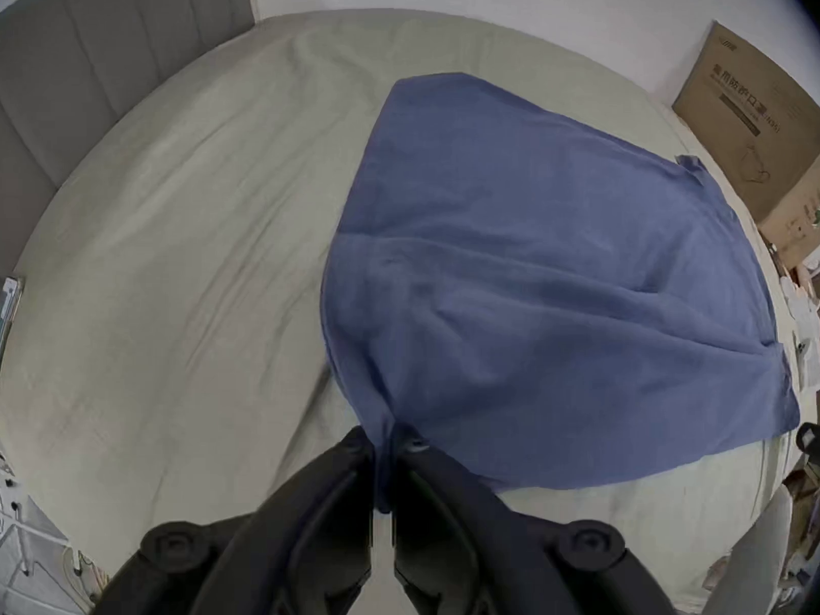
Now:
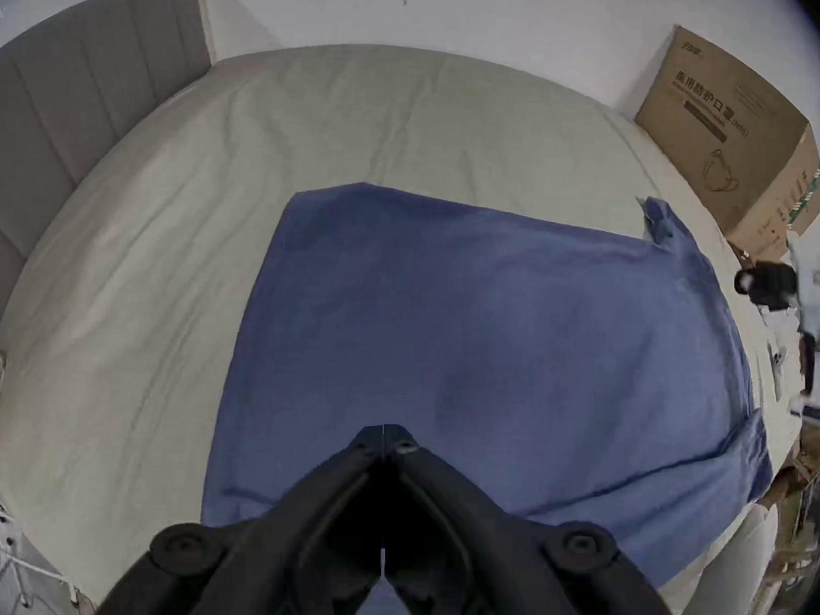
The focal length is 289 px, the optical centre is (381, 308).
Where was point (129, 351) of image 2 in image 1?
[190, 243]
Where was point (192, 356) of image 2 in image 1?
[279, 240]
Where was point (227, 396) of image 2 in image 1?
[329, 280]
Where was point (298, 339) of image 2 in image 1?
[413, 223]
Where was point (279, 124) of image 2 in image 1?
[350, 58]
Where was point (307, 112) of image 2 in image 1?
[376, 51]
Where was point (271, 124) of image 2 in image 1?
[341, 57]
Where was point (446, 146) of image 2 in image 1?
[520, 89]
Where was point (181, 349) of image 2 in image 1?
[263, 234]
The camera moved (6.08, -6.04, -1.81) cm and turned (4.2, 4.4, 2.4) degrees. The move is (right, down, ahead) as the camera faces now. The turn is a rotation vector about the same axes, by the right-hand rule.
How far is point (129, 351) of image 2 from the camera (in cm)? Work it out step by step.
Match in image 1: (190, 243)
Lens distortion: too large to triangulate
Depth ≈ 17.4 cm
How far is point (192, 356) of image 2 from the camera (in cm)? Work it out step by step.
Match in image 1: (279, 240)
Lens distortion: too large to triangulate
Depth ≈ 17.8 cm
